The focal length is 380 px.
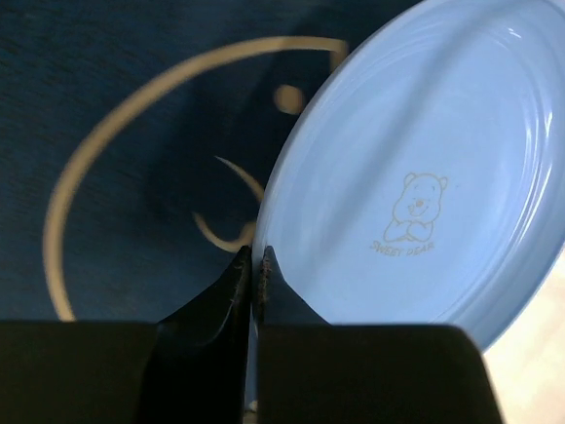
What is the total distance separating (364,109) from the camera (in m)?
0.14

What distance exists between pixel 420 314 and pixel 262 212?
0.14 m

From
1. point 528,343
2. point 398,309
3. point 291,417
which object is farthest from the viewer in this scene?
point 528,343

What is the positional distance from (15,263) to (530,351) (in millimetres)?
482

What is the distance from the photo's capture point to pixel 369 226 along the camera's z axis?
17.7 cm

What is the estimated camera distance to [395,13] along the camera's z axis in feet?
0.54

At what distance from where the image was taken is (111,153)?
0.438 ft

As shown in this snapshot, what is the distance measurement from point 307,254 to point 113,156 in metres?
0.09

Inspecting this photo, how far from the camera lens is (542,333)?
0.41 metres

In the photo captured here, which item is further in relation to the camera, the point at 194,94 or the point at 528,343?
the point at 528,343

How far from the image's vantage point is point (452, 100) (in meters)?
0.17

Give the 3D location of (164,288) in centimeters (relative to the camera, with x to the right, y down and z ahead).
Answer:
(-5.3, 3.4, 17.0)

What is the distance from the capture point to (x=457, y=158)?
7.27 inches

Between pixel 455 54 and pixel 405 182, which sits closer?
pixel 455 54

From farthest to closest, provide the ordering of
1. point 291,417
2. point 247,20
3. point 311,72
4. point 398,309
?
1. point 398,309
2. point 311,72
3. point 247,20
4. point 291,417

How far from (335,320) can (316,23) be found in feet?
0.44

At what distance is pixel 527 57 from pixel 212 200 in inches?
5.94

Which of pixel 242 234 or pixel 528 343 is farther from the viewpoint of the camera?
pixel 528 343

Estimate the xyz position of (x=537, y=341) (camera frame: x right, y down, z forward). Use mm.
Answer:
(274, 140, 416)

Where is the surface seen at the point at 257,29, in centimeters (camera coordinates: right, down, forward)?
(-0.9, -6.7, 13.9)

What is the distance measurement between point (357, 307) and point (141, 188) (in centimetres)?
12.1

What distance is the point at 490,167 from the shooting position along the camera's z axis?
0.653ft

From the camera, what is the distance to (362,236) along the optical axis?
0.583 feet
